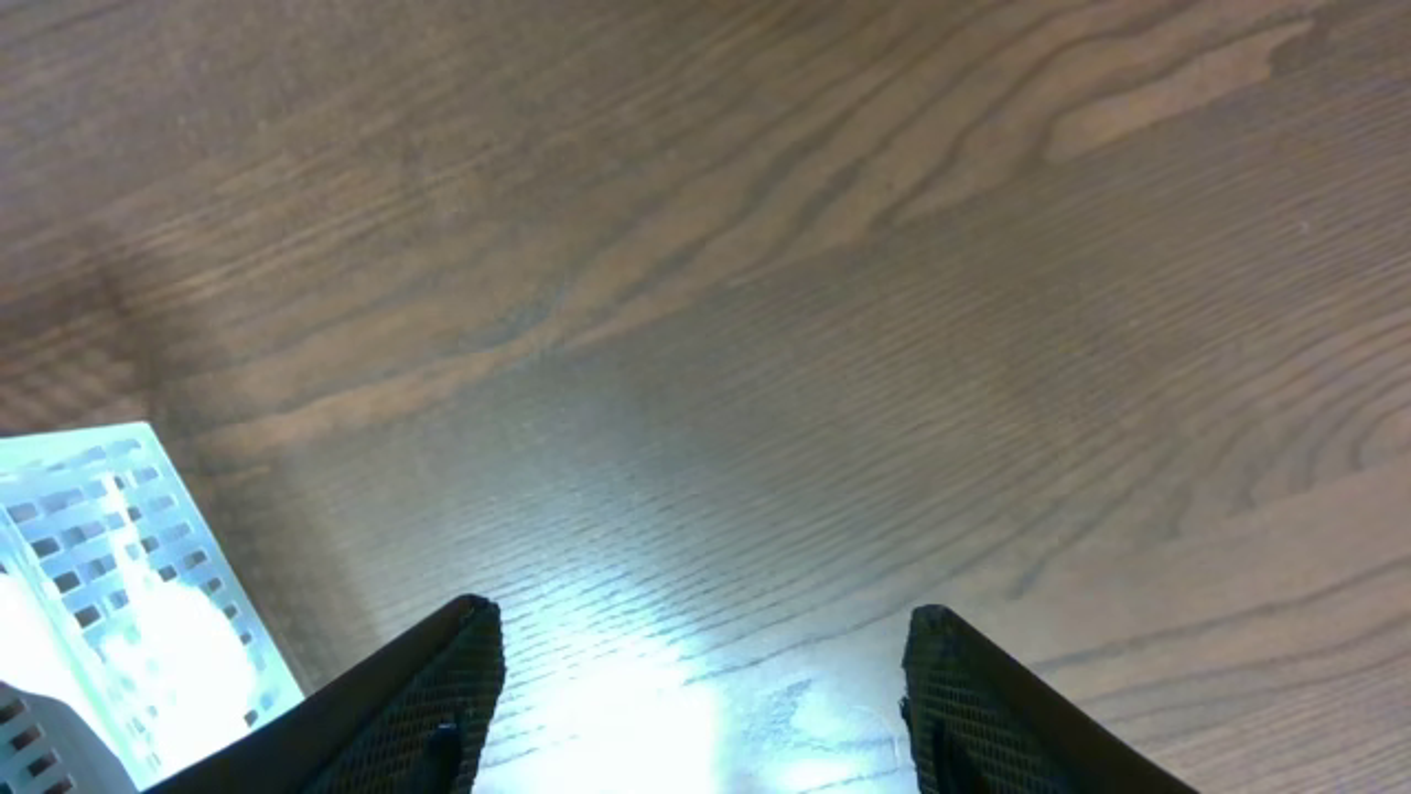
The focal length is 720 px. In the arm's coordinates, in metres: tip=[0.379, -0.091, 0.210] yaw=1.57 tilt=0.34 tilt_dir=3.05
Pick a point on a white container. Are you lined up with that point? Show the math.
White container: at (135, 638)
Going straight down, the gripper lands at: (684, 430)
Offset right in the image ≈ -0.201 m
Offset up in the image ≈ -0.070 m
Image right, in the arm's axes = (cos(yaw), sin(yaw)) = (cos(1.57), sin(1.57)) = (0.001, 1.000)
Image up, in the arm's axes = (-sin(yaw), cos(yaw)) = (-1.000, 0.001)
Move = offset right × image right + offset up × image up = -0.201 × (0.001, 1.000) + (-0.070) × (-1.000, 0.001) = (0.070, -0.201) m
New position = tip + move = (0.379, -0.091) + (0.070, -0.201) = (0.449, -0.292) m
Distance to move = √(0.070² + (-0.201)²) = 0.213 m
Lined up (within 0.02 m)? 0.213 ≥ 0.02, so no
